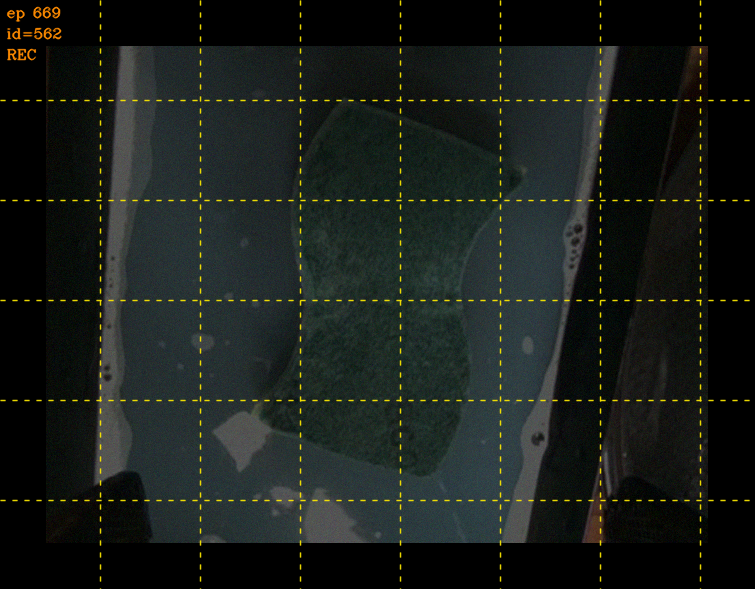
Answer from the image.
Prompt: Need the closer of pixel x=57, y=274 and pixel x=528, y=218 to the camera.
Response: Should be pixel x=57, y=274.

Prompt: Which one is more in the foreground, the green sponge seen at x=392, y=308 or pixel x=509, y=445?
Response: Pretty sure it's the green sponge seen at x=392, y=308.

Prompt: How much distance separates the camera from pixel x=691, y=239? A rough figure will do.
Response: Depth: 22 centimetres.

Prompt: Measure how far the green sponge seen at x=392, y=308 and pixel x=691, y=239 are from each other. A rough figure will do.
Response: Straight line: 13 centimetres.

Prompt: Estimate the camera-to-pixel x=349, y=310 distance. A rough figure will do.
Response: Around 19 centimetres.

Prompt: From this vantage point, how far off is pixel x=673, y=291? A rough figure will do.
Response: I'd say 22 centimetres.

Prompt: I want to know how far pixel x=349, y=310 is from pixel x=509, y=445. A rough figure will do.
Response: approx 9 centimetres

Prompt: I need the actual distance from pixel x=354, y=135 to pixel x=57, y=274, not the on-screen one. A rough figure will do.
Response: Estimated: 10 centimetres.

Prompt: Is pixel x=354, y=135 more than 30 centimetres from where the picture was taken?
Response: Nope.

